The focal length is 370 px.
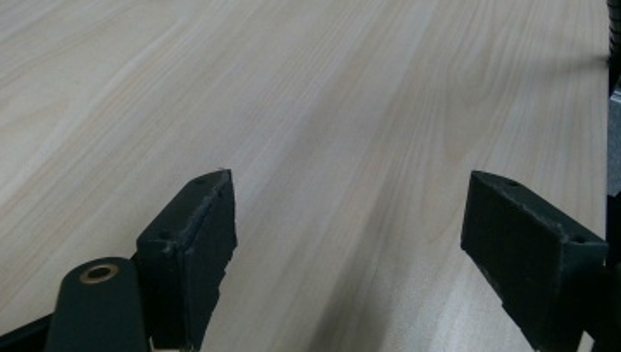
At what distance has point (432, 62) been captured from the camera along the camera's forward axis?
201mm

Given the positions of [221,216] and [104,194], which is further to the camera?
[104,194]

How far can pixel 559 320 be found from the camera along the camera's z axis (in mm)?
71

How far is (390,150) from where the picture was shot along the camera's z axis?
0.167 metres

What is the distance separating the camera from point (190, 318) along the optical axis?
7.0cm

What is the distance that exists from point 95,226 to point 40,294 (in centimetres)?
2.7

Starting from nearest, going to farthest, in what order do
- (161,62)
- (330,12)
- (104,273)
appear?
1. (104,273)
2. (161,62)
3. (330,12)

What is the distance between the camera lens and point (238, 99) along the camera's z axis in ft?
0.579

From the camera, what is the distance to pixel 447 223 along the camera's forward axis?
0.150 m

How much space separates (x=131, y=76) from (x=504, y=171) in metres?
0.179

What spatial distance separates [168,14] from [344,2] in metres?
0.102

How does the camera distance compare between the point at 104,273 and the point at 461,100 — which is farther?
the point at 461,100

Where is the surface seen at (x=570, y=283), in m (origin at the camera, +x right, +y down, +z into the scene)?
(0.048, 0.020, 0.069)

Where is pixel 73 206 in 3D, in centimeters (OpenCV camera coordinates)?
(-9.0, 1.1, 14.2)

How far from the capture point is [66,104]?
0.167m

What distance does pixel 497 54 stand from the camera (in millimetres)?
210

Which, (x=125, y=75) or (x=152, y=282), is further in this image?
(x=125, y=75)

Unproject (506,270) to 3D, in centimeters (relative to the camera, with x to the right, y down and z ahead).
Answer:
(4.4, 2.1, 8.4)

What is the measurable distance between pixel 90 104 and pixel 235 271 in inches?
4.09

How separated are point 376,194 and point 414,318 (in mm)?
50

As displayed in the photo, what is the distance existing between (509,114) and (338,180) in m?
0.098

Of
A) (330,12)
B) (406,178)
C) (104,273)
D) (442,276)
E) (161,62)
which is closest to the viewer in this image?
(104,273)

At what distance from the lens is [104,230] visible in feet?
0.453
